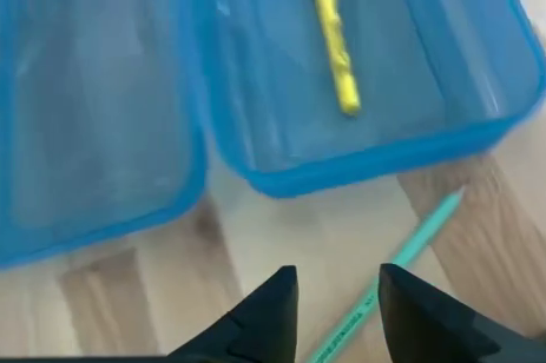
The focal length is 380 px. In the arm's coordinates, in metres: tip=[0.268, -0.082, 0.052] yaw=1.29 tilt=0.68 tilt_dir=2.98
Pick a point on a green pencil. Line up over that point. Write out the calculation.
Green pencil: pixel (326, 354)
Spot straight below the gripper: (339, 304)
Error right in the image ≈ -0.007 m
Error up in the image ≈ -0.021 m
Image right, in the arm's axes = (cos(yaw), sin(yaw)) = (cos(1.29), sin(1.29)) = (0.277, 0.961)
Image up, in the arm's axes = (-sin(yaw), cos(yaw)) = (-0.961, 0.277)
Move = error right × image right + error up × image up = -0.007 × (0.277, 0.961) + (-0.021) × (-0.961, 0.277) = (0.018, -0.013) m
Target = tip + move = (0.268, -0.082) + (0.018, -0.013) = (0.286, -0.095) m
Length of the move = √(0.018² + (-0.013)²) = 0.022 m
Lined up before the move (within 0.02 m)? 0.022 ≥ 0.02, so no
